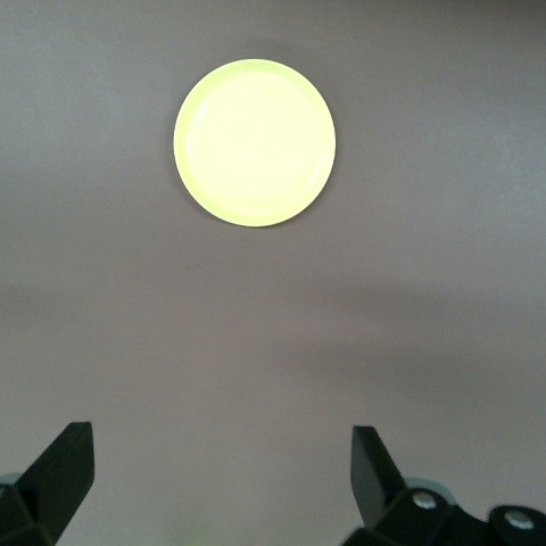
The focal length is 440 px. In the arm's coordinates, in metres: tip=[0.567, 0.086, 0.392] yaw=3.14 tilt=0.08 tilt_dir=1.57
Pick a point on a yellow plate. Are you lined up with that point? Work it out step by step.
Yellow plate: at (255, 127)
Spot straight below the gripper: (244, 261)
Error right in the image ≈ 0.016 m
Error up in the image ≈ 0.159 m
Image right, in the arm's axes = (cos(yaw), sin(yaw)) = (cos(3.14), sin(3.14)) = (-1.000, 0.002)
Image up, in the arm's axes = (-sin(yaw), cos(yaw)) = (-0.002, -1.000)
Move = error right × image right + error up × image up = 0.016 × (-1.000, 0.002) + 0.159 × (-0.002, -1.000) = (-0.016, -0.159) m
Goal = tip + move = (0.567, 0.086) + (-0.016, -0.159) = (0.551, -0.073) m
Length of the move = √((-0.016)² + (-0.159)²) = 0.160 m
Lined up (within 0.02 m)? 0.160 ≥ 0.02, so no
